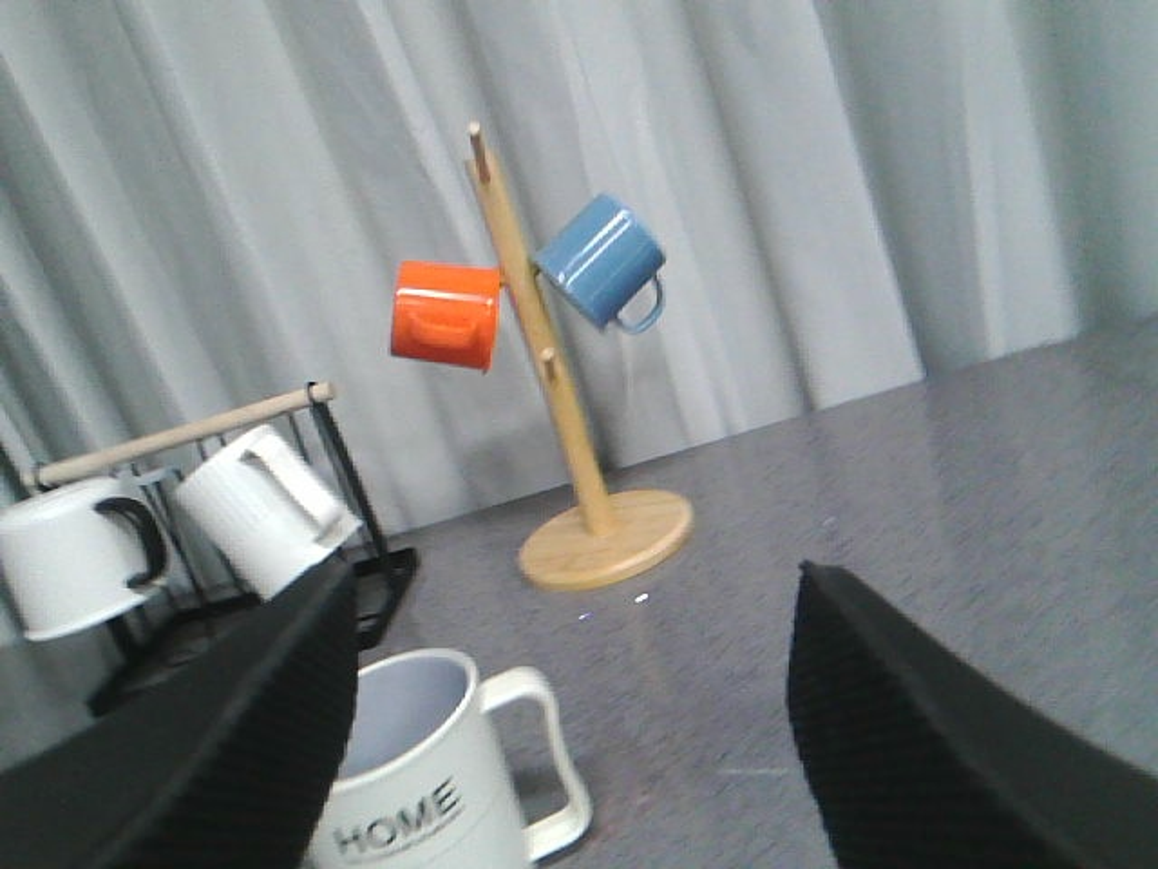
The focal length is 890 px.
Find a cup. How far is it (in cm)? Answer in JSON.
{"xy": [605, 254], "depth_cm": 60.4}
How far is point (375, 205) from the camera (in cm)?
77.7
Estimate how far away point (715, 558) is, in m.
0.596
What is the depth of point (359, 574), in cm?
76.4
